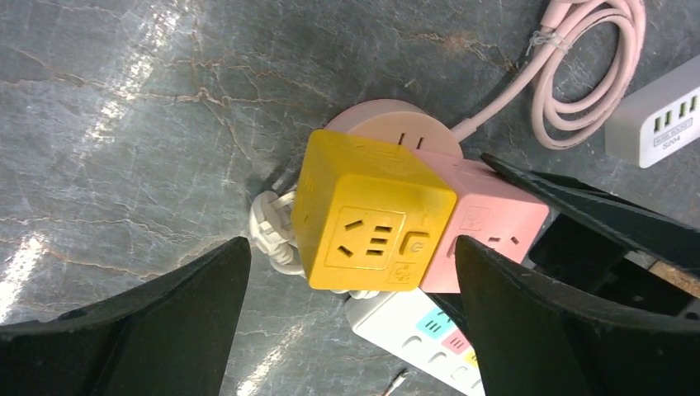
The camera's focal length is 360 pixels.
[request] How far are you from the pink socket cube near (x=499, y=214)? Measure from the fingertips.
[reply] The gap is 7.7 cm.
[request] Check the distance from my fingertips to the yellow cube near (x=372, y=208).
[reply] The gap is 1.7 cm.
